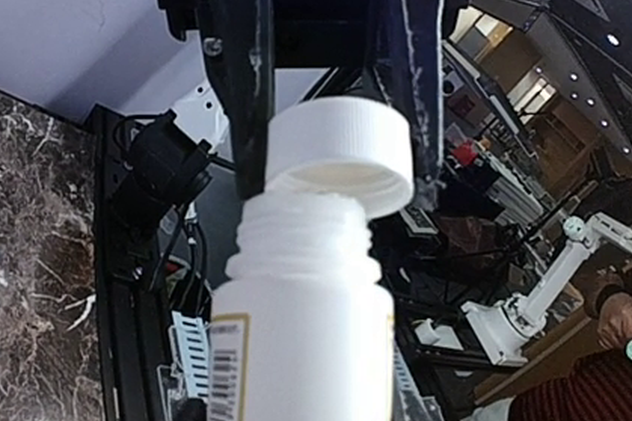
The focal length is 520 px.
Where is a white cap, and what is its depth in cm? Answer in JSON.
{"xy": [346, 147], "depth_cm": 8.6}
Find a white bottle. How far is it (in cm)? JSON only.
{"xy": [302, 329], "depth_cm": 7.7}
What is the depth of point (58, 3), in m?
0.62
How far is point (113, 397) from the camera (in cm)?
39.6
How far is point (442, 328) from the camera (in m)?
0.91
